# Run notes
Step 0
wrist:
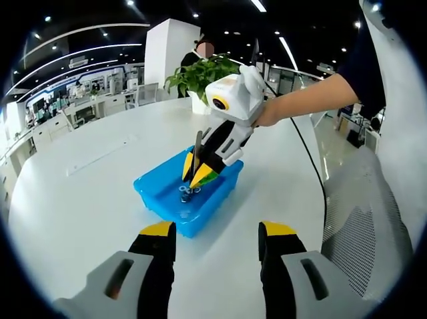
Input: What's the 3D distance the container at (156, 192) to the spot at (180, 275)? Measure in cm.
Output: 15.3
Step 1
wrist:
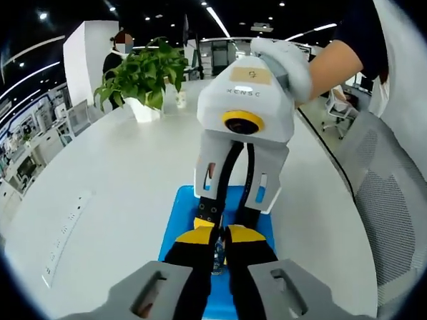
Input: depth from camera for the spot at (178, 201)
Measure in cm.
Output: 19.2
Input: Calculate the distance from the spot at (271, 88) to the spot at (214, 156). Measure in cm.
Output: 8.5
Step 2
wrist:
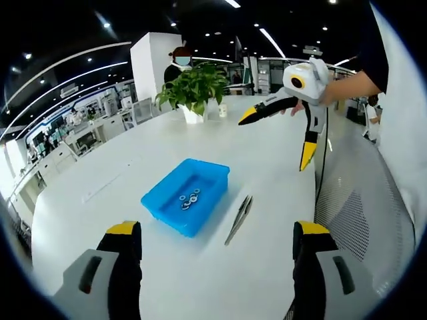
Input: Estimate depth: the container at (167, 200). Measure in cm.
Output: 29.9
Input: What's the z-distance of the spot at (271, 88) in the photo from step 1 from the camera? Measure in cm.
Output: 7.5
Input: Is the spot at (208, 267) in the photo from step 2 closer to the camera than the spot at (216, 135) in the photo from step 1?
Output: No
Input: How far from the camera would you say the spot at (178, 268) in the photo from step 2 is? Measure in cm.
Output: 17.2
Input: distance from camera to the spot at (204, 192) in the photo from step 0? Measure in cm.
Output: 26.2
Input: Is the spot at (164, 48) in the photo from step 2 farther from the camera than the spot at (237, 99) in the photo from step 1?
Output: Yes
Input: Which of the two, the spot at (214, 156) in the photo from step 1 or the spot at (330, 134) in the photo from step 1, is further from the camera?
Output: spot at (330, 134) in the photo from step 1
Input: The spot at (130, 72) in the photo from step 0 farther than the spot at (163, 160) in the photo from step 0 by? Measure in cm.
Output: 381.5
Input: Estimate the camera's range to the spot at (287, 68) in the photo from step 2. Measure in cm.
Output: 18.2
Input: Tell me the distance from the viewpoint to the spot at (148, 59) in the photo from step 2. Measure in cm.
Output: 229.8
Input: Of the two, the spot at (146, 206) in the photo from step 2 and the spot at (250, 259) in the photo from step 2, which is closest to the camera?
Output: spot at (250, 259) in the photo from step 2
